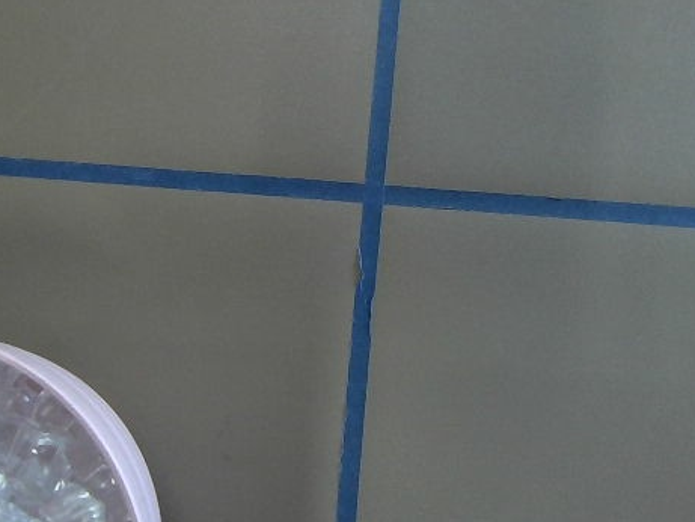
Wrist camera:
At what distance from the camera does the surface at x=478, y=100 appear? That's 35.3 centimetres.
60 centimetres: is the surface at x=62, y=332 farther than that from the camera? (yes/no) No
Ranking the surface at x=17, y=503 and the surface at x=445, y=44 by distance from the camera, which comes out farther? The surface at x=445, y=44 is further.
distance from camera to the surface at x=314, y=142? The camera is 35.8 centimetres from the surface at x=314, y=142.
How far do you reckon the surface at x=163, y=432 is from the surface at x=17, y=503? Best guess: 7.7 centimetres.
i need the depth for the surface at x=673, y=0 Around 34.8 centimetres.
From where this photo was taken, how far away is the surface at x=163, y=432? Estimated at 36.1 centimetres.
